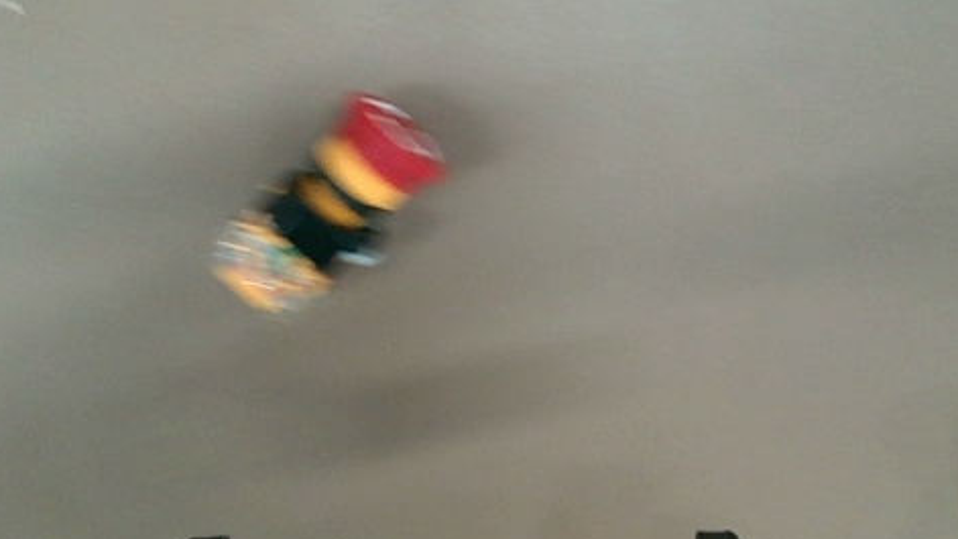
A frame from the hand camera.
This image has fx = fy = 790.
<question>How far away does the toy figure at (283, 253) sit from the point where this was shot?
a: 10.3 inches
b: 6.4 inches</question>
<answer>a</answer>
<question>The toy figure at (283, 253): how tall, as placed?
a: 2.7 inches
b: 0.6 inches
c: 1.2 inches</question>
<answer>c</answer>
